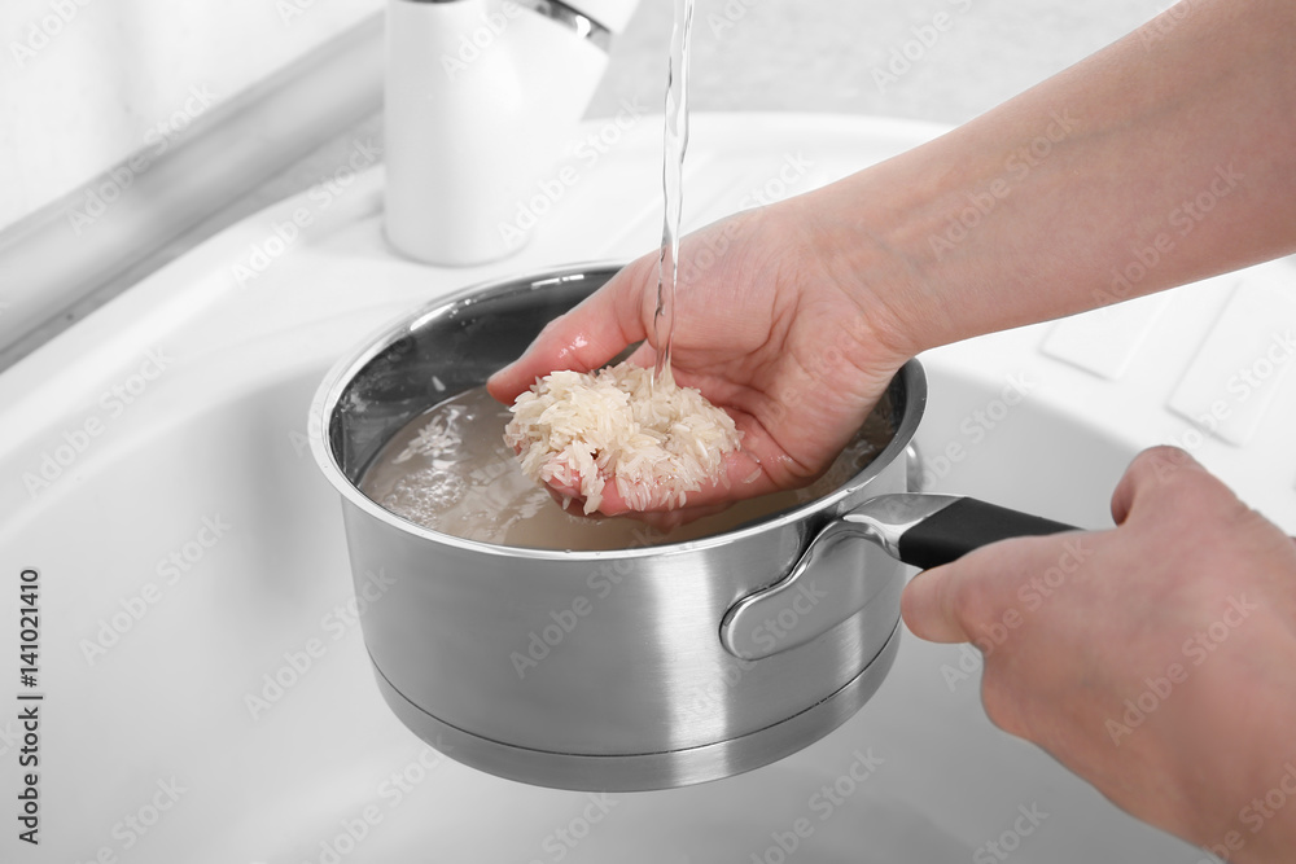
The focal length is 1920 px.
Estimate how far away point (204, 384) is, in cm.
61.1
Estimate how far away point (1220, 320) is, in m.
0.641
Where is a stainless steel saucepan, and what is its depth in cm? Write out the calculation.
Pixel: (621, 613)
Edges: (346, 520), (891, 654)
Span in the image = √((891 − 346)² + (654 − 520)²) = 561 px
Physical span ≈ 15.1 cm
Depth = focal length × physical span / span in the image = 1920 × 15.1 / 561 = 51.7 cm
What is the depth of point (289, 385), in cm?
62.0
